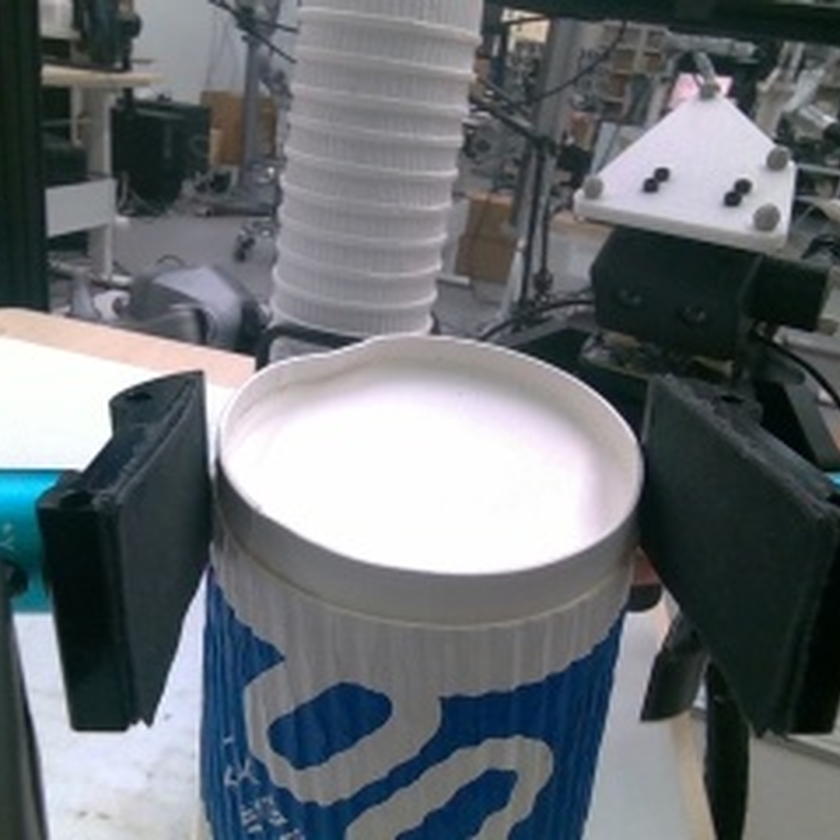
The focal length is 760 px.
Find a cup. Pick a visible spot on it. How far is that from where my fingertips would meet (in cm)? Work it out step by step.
Where the fingertips would meet: pixel (422, 469), depth ~ 11.4 cm
Cup: pixel (421, 698), depth ~ 8.1 cm
Ahead = object depth - fingertip depth = 8.1 - 11.4 = -3.3 cm
Right of the fingertips ~ -0.3 cm
Down from the fingertips ~ 2.2 cm
Straight-line distance = sqrt(ahead**2 + right**2 + down**2) = sqrt((-3.3)**2 + (-0.3)**2 + 2.2**2) = 4.0 cm
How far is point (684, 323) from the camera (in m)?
0.21
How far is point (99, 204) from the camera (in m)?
2.56
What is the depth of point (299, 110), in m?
0.31
